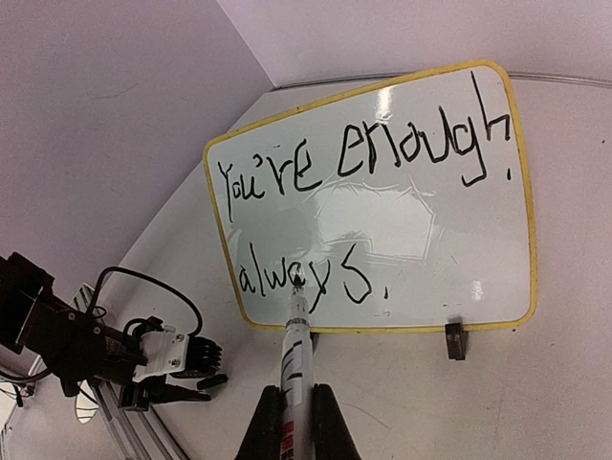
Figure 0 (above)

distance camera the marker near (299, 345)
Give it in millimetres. 102
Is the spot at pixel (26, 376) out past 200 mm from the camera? yep
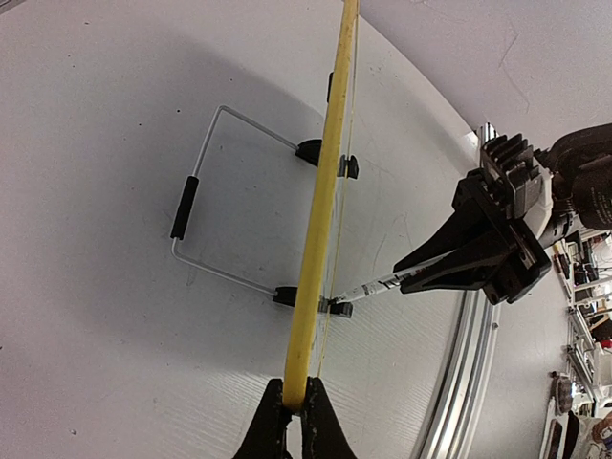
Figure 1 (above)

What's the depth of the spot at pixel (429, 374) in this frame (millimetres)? 344
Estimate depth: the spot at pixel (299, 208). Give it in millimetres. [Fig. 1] 329
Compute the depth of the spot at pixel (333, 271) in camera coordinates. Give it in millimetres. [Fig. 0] 295
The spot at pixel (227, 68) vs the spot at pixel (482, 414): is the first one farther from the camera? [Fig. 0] yep
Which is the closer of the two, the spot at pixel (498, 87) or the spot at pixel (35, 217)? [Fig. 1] spot at pixel (35, 217)
